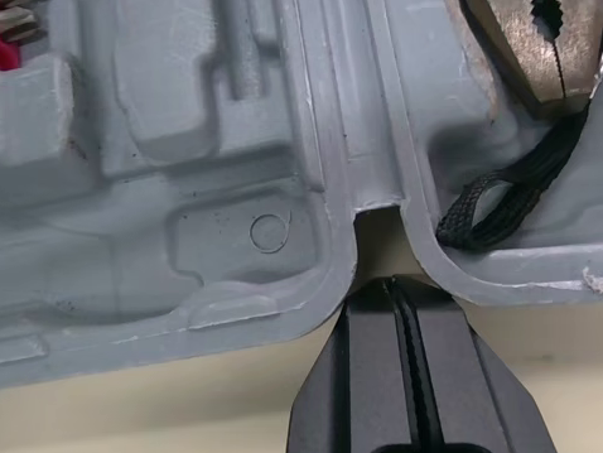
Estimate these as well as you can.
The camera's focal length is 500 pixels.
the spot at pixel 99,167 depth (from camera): 4.7 inches.
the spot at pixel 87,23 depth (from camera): 4.9 inches.
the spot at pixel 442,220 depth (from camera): 3.6 inches.
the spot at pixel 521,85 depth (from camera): 3.8 inches.
